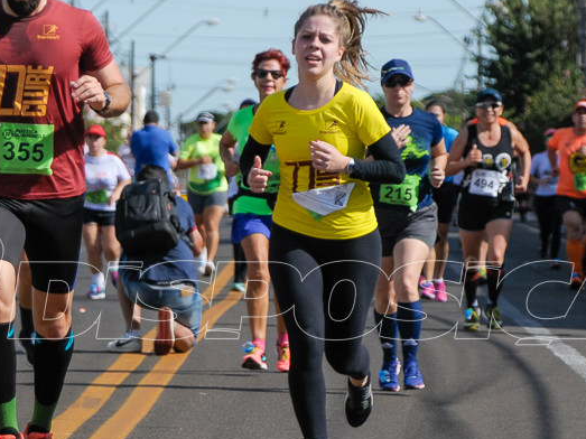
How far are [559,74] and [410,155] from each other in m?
47.1

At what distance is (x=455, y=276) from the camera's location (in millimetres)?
17766

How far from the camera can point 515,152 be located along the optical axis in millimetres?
13251

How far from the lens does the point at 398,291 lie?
919cm

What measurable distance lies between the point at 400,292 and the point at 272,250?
2.78 meters

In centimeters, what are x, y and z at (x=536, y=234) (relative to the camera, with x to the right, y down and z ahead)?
(481, 30, 3119)

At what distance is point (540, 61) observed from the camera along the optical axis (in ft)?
197

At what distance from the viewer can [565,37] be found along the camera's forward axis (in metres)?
59.7

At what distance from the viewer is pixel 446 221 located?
15764 mm

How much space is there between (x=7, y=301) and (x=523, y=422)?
10.0ft

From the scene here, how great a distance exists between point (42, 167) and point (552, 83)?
46.3 metres

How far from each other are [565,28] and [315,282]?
5490cm

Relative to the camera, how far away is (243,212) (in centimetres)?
1000

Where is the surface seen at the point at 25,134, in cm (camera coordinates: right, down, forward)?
(-104, -33, 611)

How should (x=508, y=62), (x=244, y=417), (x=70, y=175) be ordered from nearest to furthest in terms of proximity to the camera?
1. (x=70, y=175)
2. (x=244, y=417)
3. (x=508, y=62)

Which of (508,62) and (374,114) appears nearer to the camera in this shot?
(374,114)

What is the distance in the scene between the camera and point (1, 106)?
612 centimetres

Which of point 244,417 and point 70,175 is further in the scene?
point 244,417

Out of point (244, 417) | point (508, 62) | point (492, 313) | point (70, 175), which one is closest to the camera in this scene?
point (70, 175)

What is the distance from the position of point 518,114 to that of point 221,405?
2053 inches

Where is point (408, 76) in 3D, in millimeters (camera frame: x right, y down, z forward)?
(686, -849, 9401)

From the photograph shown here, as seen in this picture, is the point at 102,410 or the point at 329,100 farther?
the point at 102,410

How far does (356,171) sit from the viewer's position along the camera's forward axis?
6.22 m
